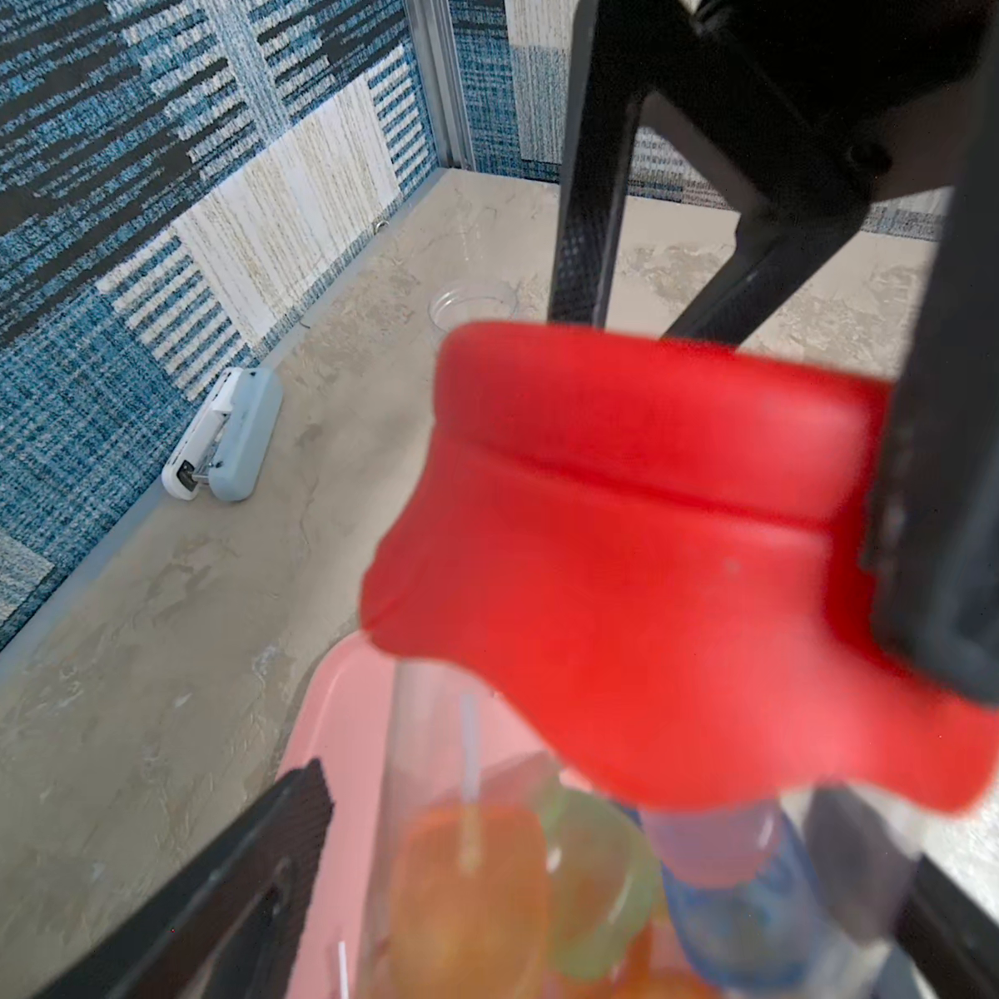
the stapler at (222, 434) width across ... 5.3 cm.
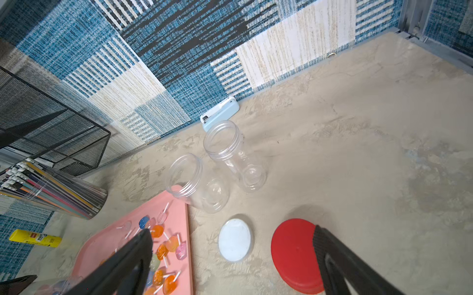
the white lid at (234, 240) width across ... 5.5 cm.
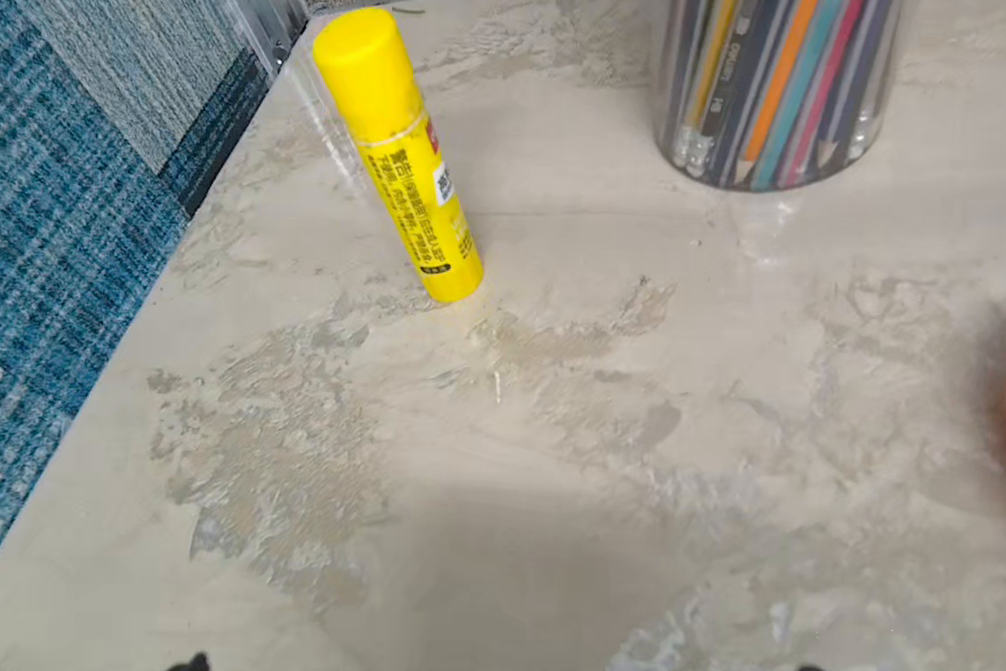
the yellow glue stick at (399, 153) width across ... 2.3 cm.
